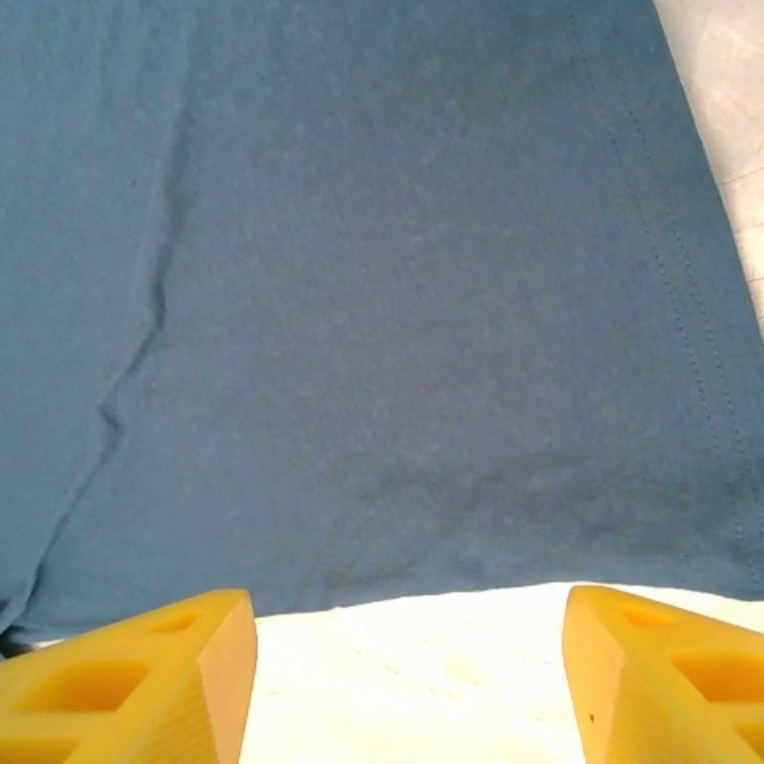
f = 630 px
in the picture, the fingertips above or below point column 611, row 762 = above
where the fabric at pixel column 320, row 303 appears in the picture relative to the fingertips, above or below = above
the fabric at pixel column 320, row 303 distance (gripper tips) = 13.7 centimetres
